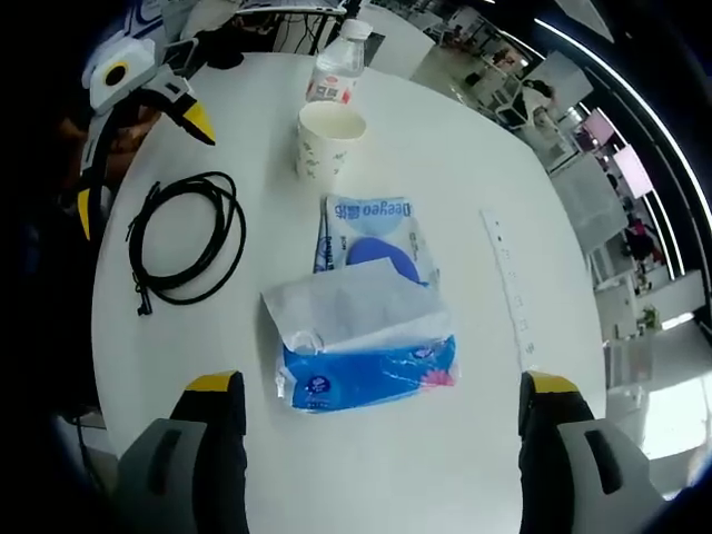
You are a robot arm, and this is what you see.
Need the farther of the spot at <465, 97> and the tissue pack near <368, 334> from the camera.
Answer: Checking the spot at <465, 97> against the tissue pack near <368, 334>, the farther from the camera turns out to be the spot at <465, 97>.
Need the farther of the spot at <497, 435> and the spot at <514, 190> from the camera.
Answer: Checking the spot at <497, 435> against the spot at <514, 190>, the farther from the camera turns out to be the spot at <514, 190>.
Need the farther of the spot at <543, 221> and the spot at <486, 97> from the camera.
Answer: Checking the spot at <543, 221> against the spot at <486, 97>, the farther from the camera turns out to be the spot at <486, 97>.
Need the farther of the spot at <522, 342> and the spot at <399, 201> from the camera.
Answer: Checking the spot at <522, 342> against the spot at <399, 201>, the farther from the camera turns out to be the spot at <522, 342>.
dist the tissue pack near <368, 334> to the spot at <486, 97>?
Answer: The vector from the tissue pack near <368, 334> to the spot at <486, 97> has a length of 4010 mm.
